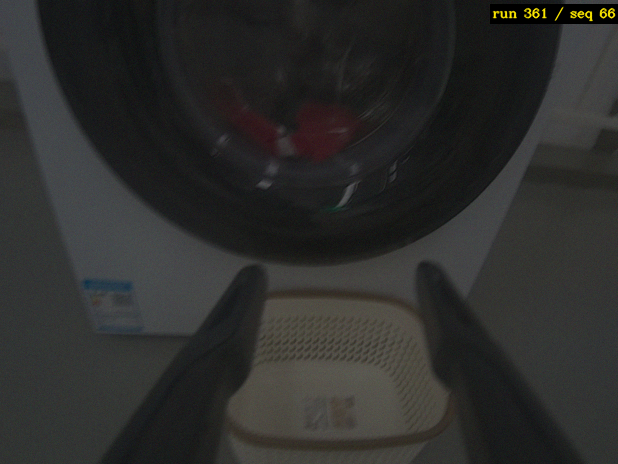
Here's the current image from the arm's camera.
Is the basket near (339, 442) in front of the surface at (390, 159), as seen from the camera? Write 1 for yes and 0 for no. 1
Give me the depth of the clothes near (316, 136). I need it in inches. 20.7
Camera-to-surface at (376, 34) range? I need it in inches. 17.2
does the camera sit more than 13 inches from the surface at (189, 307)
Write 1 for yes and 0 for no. 1
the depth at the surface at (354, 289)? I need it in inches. 23.1
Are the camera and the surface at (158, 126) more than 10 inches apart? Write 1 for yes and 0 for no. 1
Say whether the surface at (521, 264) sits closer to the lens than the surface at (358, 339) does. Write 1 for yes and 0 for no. 0
